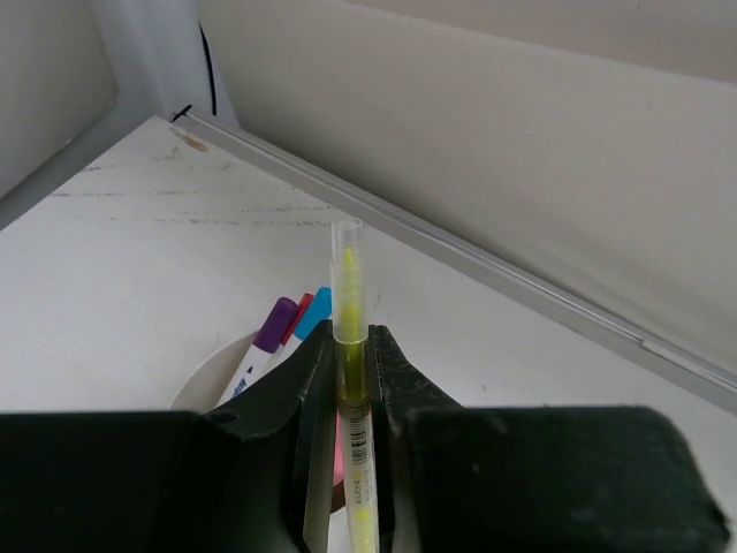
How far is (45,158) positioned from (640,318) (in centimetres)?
60.0

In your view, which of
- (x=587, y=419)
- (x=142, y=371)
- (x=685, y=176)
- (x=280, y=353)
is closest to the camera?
(x=587, y=419)

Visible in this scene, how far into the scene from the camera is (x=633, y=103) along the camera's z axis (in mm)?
263

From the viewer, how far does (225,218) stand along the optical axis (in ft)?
1.317

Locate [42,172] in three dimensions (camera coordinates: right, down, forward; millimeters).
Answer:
(-342, -115, 462)

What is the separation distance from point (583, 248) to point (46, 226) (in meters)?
0.445

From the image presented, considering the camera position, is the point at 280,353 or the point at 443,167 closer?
the point at 280,353

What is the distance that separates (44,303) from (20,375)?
0.056m

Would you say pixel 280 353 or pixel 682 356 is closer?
pixel 280 353

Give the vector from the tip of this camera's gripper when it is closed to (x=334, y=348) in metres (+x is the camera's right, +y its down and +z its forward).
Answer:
(-0.005, 0.002, -0.023)

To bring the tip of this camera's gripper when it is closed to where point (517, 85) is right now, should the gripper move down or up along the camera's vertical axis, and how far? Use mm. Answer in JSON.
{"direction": "up", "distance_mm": 147}

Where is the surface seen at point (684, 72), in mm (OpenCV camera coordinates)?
(173, -117, 247)

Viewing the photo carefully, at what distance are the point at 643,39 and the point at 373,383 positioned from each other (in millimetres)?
264

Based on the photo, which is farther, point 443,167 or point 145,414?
point 443,167

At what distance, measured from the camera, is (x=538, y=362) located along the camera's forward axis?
1.221 ft

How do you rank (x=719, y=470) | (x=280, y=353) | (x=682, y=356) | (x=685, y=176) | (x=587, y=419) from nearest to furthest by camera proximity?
(x=587, y=419), (x=280, y=353), (x=685, y=176), (x=719, y=470), (x=682, y=356)

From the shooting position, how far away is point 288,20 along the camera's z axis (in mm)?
367

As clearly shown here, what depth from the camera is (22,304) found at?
33.5 cm

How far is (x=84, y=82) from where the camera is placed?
1.526 ft

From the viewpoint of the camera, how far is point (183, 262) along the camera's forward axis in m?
0.373

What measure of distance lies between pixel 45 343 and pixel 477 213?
0.361 metres

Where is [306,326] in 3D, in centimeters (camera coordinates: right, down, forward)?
(-3.4, 2.3, 23.7)

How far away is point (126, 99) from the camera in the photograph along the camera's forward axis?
0.528 m

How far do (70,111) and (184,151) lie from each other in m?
0.144

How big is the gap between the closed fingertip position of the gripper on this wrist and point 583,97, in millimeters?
229

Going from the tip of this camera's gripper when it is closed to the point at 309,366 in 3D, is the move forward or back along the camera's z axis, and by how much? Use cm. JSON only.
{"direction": "back", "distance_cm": 4.7}

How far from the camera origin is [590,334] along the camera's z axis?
39.7 cm
